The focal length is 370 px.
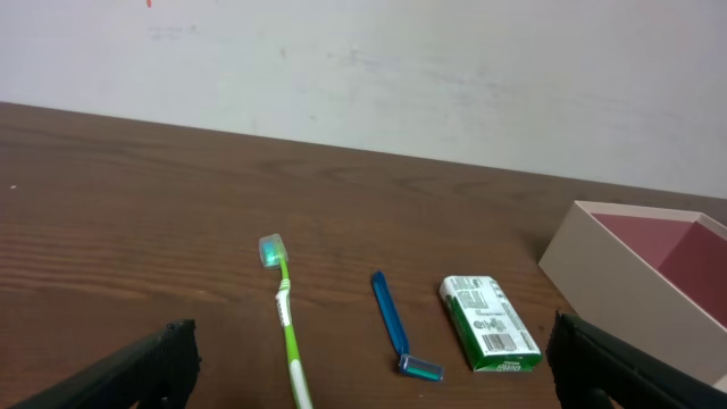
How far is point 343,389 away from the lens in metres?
0.259

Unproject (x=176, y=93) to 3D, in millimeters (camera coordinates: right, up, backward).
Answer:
(-278, 164, -538)

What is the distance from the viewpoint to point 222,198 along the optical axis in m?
0.425

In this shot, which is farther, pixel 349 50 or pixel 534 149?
pixel 534 149

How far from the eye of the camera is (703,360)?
261 millimetres

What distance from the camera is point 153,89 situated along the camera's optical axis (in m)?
0.530

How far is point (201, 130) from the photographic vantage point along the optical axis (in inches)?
22.26

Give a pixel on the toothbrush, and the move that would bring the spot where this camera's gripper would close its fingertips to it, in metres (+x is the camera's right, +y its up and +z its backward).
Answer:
(284, 316), offset (-0.064, -0.054, -0.197)

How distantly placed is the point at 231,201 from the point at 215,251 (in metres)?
0.090

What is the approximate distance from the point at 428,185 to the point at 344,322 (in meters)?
0.305

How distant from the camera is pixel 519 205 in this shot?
0.568 meters

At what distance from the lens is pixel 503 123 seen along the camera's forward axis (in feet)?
2.063

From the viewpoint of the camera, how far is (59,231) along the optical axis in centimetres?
33.0

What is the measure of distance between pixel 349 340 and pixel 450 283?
108mm

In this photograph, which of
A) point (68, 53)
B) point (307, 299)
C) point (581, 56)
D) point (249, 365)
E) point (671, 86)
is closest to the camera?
point (249, 365)

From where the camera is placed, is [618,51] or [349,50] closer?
[349,50]

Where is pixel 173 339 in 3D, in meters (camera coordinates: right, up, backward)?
(-0.044, -0.030, -0.083)

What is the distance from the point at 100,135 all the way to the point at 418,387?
19.95 inches
